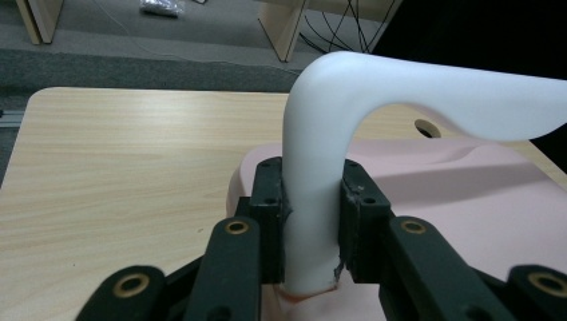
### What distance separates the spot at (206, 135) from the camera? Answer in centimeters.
Depth: 34.4 cm.

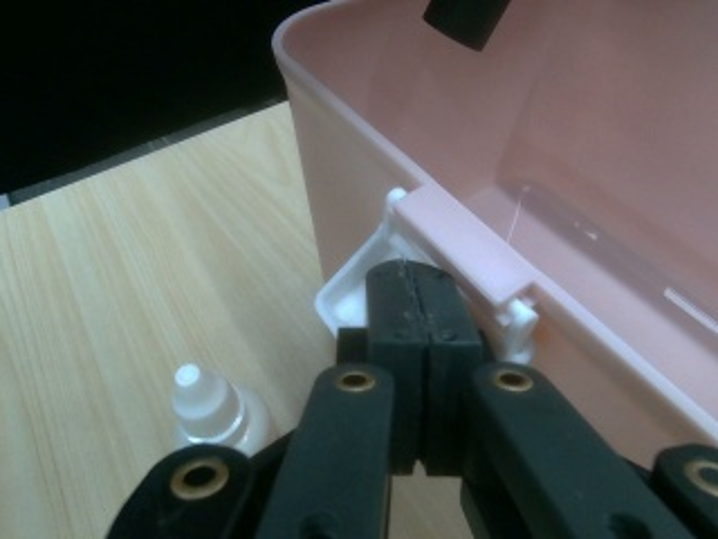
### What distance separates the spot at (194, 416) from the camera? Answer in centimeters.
Depth: 13.1 cm.

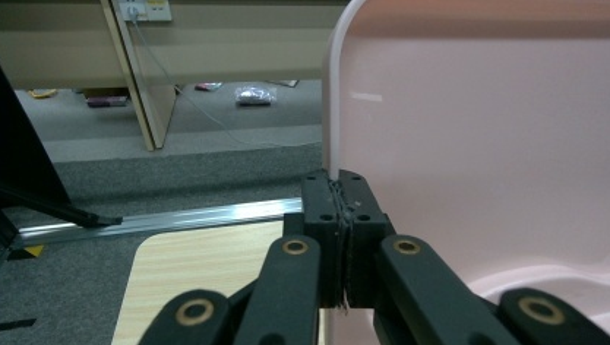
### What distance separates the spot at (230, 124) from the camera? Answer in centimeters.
Depth: 173.9 cm.

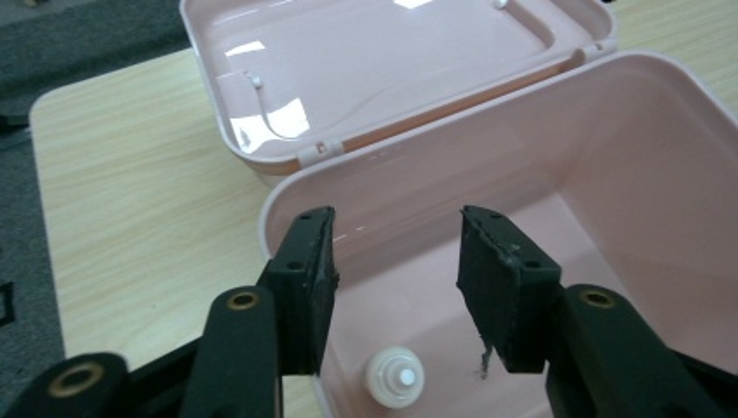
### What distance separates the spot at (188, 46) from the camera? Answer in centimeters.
Depth: 114.9 cm.

